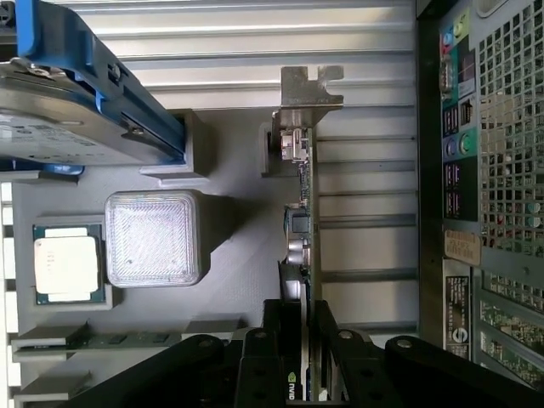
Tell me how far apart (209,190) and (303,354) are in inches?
5.09

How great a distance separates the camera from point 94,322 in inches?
9.33

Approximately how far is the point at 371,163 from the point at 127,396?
209 mm

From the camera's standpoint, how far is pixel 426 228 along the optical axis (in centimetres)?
22.3

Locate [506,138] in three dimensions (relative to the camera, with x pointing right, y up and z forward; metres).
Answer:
(0.114, 0.034, 0.162)

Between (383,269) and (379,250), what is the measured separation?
0.015m

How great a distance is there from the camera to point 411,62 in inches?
9.47

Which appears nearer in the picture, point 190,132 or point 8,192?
point 190,132

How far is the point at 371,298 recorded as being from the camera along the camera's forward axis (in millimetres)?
244

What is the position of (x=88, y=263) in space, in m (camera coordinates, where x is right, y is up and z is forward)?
(-0.122, -0.037, 0.222)

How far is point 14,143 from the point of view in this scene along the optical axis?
0.158m

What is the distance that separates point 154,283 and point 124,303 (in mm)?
160

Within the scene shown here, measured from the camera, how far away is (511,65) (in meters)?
0.157

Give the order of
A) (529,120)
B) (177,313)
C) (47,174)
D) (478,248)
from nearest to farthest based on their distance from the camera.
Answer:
(529,120), (478,248), (47,174), (177,313)

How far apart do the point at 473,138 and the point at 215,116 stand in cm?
16.3

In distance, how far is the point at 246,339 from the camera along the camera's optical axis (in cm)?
11.4

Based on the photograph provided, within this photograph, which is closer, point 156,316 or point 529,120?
point 529,120

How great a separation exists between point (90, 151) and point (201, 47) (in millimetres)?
116

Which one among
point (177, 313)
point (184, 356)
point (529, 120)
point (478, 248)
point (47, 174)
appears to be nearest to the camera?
point (184, 356)

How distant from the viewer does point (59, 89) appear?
0.098 meters

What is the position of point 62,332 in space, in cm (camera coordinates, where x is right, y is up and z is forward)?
(-14.2, -8.5, 22.4)

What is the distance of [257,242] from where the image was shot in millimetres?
238
